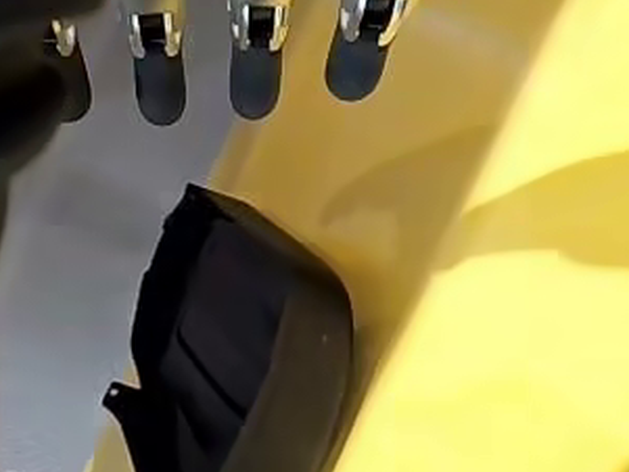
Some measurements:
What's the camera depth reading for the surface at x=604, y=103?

around 7.1 inches

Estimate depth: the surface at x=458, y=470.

around 7.3 inches

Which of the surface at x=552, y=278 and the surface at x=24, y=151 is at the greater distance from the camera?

the surface at x=552, y=278

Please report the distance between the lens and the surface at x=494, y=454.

around 6.9 inches

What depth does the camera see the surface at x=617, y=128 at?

around 6.8 inches

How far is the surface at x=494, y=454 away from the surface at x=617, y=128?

around 3.4 inches

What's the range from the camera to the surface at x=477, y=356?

around 7.6 inches

